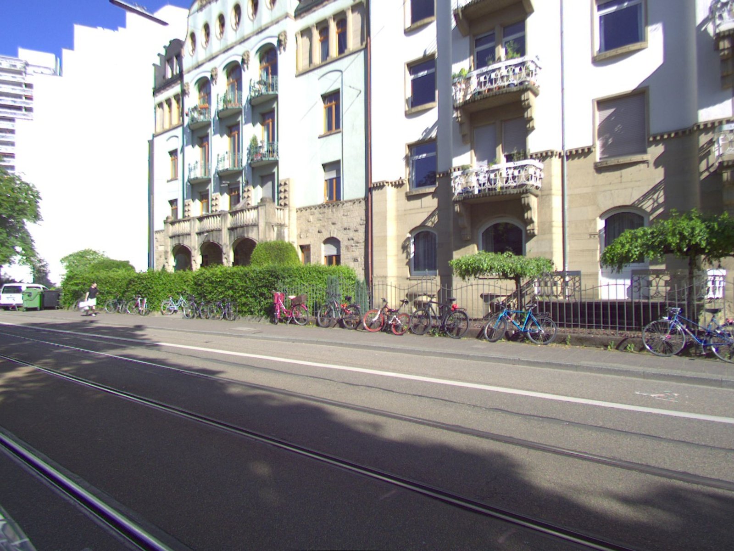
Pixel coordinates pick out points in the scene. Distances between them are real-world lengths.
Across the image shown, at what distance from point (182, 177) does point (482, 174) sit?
21489mm

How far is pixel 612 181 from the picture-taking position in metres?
15.3

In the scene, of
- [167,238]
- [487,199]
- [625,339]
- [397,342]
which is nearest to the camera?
[625,339]

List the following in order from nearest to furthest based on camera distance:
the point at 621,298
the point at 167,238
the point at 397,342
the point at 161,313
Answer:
1. the point at 397,342
2. the point at 621,298
3. the point at 161,313
4. the point at 167,238

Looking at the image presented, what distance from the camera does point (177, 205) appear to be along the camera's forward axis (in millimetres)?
31040

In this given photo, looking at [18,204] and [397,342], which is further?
[18,204]

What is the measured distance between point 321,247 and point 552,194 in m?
11.2

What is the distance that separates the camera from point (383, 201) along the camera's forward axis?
20.4 m

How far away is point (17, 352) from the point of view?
10.3 meters

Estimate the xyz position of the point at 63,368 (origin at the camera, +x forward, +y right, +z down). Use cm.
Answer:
(808, -551, 164)

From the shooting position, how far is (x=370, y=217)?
20.9 m

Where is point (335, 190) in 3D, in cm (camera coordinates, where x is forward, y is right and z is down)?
(2276, -159, -414)

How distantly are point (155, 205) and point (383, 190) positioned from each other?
20478mm

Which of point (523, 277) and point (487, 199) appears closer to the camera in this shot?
point (523, 277)

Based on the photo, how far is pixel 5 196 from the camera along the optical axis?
37895 millimetres

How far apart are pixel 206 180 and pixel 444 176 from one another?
16038 mm

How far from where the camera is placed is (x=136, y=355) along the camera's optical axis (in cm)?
991

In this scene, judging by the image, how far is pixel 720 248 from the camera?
10.1m

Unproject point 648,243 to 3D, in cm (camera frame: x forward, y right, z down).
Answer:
(1041, 620, -69)

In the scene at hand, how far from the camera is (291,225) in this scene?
23.7 m

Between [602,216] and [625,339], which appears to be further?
[602,216]

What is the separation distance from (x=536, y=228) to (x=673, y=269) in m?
4.14

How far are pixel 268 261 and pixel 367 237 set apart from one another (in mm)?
5216
